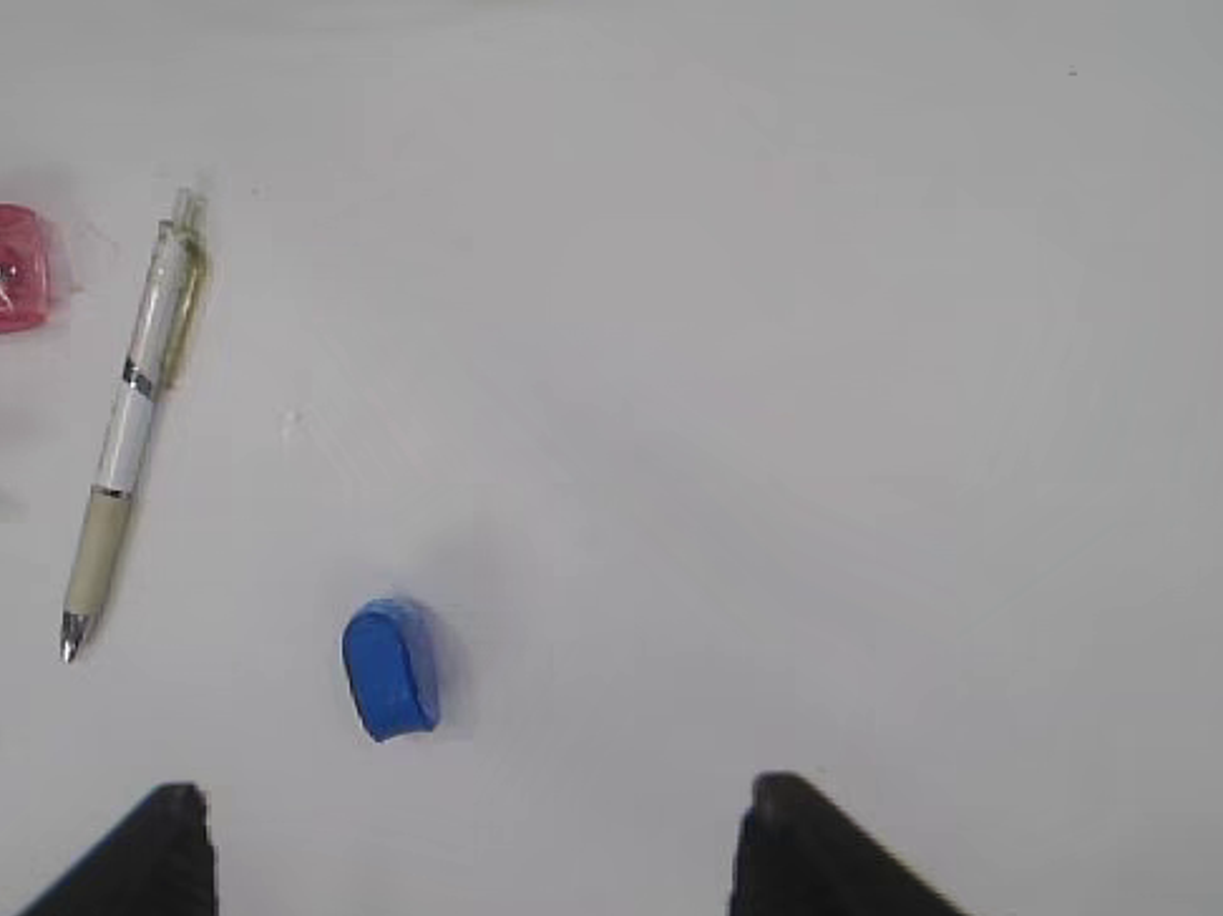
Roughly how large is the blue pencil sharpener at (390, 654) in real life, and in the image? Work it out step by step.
Actual size ≈ 3.9 cm
Endpoints: (377, 599), (409, 733)
Apparent size = √((409 - 377)² + (733 - 599)²) = 138 px
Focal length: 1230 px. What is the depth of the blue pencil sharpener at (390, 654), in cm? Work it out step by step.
Distance = focal length · actual size / apparent size = 1230 · 3.9 / 138 = 34.8 cm
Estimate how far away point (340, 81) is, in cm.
37.6
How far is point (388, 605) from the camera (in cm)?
35.7
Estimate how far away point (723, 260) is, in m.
0.358
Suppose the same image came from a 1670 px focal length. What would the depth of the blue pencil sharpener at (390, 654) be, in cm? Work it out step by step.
Distance = focal length · actual size / apparent size = 1670 · 3.9 / 138 = 47.2 cm
